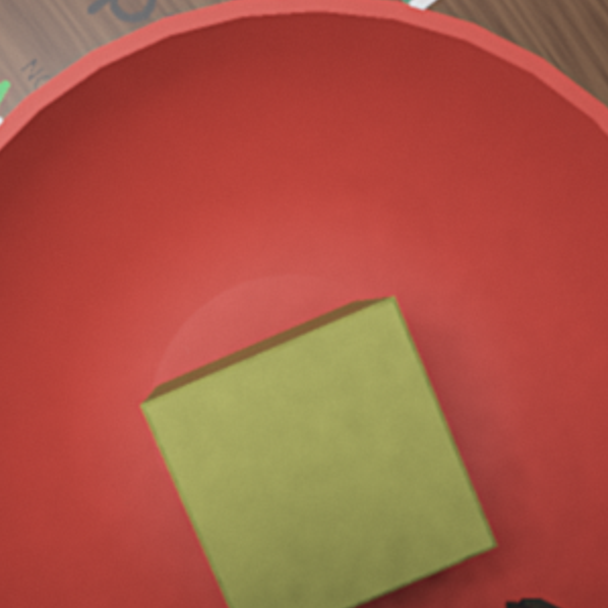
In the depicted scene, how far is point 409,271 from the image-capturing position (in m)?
0.214

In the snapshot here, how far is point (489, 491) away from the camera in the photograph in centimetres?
21.2

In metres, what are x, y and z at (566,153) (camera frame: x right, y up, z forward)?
(0.049, 0.028, 0.183)

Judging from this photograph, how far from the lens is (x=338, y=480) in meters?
0.164

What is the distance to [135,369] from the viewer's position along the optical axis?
0.209 m

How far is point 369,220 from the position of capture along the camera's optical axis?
21.0 centimetres

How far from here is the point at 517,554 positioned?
0.204 m

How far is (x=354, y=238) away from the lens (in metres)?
0.213

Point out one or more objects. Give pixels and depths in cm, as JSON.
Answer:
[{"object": "bowl", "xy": [224, 249], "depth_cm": 21.1}, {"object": "cube", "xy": [318, 468], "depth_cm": 16.4}]

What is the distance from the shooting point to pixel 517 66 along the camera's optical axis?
0.172 m
